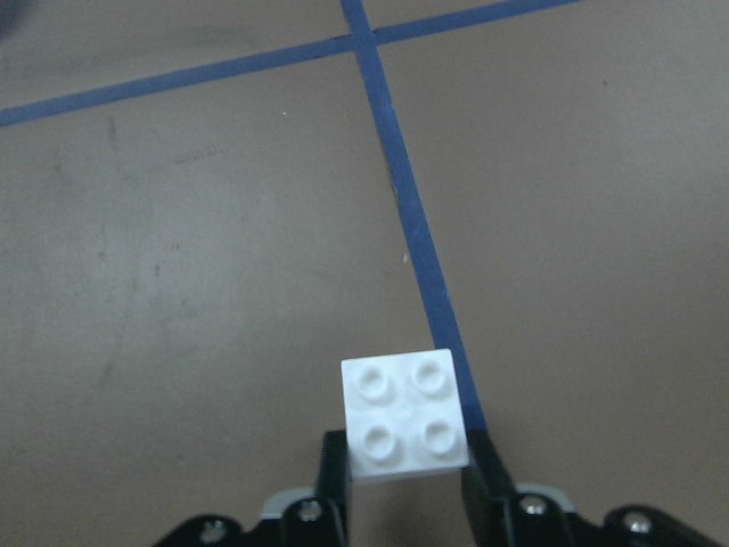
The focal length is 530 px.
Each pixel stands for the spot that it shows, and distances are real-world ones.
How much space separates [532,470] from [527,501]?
6.5cm

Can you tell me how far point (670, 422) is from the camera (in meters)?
0.176

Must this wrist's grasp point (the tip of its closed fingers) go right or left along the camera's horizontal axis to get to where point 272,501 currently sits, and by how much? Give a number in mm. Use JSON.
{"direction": "left", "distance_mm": 40}

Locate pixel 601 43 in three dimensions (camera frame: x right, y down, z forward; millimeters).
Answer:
(105, -103, 237)

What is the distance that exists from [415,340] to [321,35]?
153 mm

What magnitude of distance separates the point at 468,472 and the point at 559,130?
0.147 meters

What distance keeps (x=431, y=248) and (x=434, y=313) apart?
26 mm

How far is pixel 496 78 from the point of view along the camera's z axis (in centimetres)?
23.4

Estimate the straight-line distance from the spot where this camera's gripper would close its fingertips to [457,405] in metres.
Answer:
0.032

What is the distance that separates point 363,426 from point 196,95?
176 millimetres

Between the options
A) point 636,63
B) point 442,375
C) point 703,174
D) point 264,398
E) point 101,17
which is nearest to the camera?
point 442,375

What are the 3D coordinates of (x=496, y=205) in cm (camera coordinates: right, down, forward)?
(5.1, -2.7, 21.1)

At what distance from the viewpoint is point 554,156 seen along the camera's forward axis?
21.7cm

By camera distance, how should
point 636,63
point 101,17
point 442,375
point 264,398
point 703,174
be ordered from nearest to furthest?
point 442,375, point 264,398, point 703,174, point 636,63, point 101,17

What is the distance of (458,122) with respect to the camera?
0.743 ft

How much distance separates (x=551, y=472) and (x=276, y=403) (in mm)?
96

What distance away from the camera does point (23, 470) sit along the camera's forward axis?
0.606 ft

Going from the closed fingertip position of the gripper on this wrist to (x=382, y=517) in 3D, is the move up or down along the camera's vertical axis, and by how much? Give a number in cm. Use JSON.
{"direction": "down", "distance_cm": 2.1}

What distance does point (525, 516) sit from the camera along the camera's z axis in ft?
0.358

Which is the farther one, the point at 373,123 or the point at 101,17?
the point at 101,17

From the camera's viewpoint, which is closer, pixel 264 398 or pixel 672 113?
pixel 264 398

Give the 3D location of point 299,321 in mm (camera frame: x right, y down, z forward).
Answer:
(-25, 18, 198)

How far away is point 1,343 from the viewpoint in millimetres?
203

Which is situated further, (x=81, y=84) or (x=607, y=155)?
(x=81, y=84)

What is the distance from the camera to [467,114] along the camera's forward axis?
0.228 m

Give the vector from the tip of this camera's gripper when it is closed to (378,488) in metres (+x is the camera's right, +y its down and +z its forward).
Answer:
(-0.008, 0.013, 0.014)

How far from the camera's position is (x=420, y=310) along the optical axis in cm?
19.7
